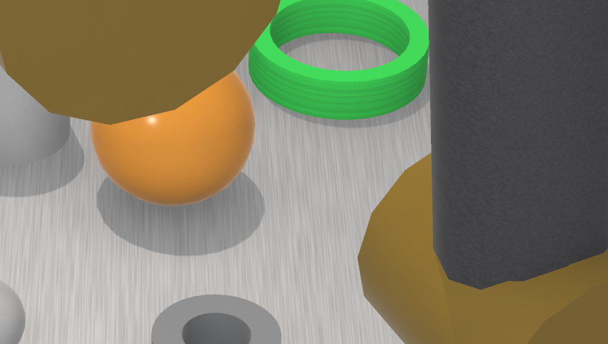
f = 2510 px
### Say the depth of the spot at (486, 49). (in meters)
approximately 0.87 metres

### Determine the distance from the spot at (600, 35) to the spot at (229, 111). (in meters)
approximately 0.38 metres

### I'd like to know which is nearer the camera: the spot at (1, 91) or the spot at (600, 35).
the spot at (600, 35)

### Camera distance of the spot at (140, 283)? (in meters)
approximately 1.21 metres

### How far is the spot at (486, 49) located from the spot at (140, 283)? (in meters)
approximately 0.38 metres

### Please report the distance between the lens and the spot at (243, 69). (in meters)
approximately 1.37 metres

### From the viewpoint of this shot, is the spot at (229, 111) under 0.8 metres away? (yes/no)
no

### Would you say the spot at (122, 129) sits under 0.7 metres away from the camera? (yes/no)
no

